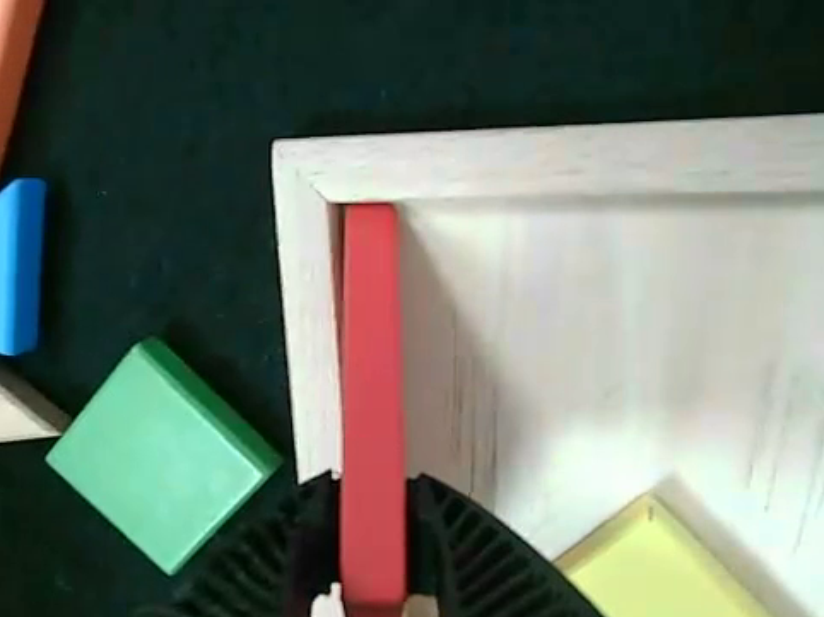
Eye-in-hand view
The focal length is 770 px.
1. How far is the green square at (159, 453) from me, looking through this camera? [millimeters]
I'd estimate 152 millimeters.
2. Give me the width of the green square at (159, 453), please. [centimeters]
roughly 3.5 centimeters
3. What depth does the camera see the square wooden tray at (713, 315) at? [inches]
Somewhere near 5.0 inches.
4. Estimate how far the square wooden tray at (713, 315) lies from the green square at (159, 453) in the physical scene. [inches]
Looks like 4.1 inches.
